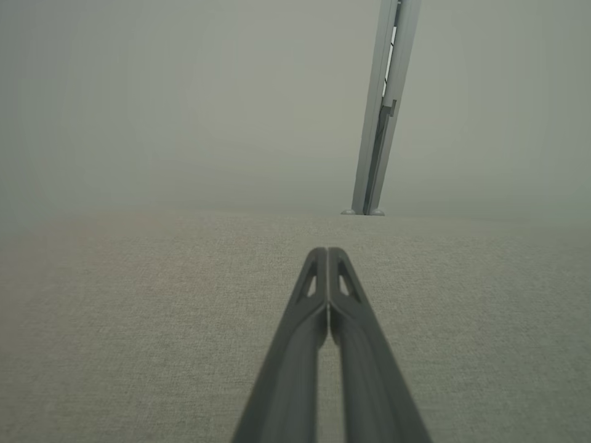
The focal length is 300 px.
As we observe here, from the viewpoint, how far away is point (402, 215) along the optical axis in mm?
777

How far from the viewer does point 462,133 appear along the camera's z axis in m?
0.661

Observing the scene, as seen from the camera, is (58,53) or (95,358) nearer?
(95,358)

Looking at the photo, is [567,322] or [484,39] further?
[484,39]

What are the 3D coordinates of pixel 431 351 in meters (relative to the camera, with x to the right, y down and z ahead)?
(0.108, 0.103, 0.223)

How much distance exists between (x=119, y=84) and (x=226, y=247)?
52.3 cm

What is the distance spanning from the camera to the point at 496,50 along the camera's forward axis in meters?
0.574

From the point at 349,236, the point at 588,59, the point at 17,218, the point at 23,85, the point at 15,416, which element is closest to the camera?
the point at 15,416

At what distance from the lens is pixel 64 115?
0.710m

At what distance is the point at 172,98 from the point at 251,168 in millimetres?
216

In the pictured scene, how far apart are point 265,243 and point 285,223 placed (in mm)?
65

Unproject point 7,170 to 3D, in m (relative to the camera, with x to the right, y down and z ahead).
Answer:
(-0.695, -0.122, 0.786)

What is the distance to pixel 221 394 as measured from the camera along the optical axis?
0.655 ft

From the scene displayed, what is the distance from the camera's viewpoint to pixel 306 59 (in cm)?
61.4

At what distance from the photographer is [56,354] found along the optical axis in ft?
0.755

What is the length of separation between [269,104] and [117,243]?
429 mm

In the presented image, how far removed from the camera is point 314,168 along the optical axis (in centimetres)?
71.9

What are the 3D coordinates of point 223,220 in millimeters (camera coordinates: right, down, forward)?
(-96, -2, 430)

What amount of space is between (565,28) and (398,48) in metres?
0.346

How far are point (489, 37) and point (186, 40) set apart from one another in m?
0.609

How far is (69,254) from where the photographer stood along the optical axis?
0.359 meters

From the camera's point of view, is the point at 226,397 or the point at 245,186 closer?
the point at 226,397

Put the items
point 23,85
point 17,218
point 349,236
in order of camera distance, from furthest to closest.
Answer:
point 17,218
point 23,85
point 349,236
